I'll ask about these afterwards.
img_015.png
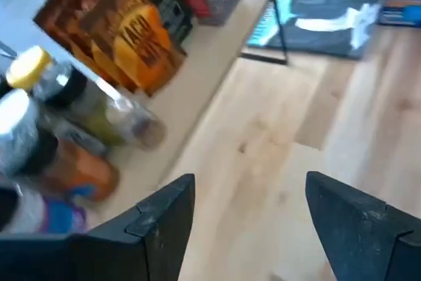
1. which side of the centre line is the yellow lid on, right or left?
Left.
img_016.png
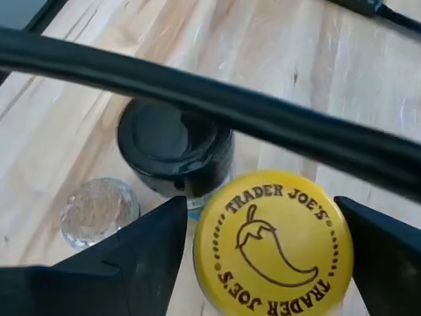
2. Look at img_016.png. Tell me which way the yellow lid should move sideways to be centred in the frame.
Left.
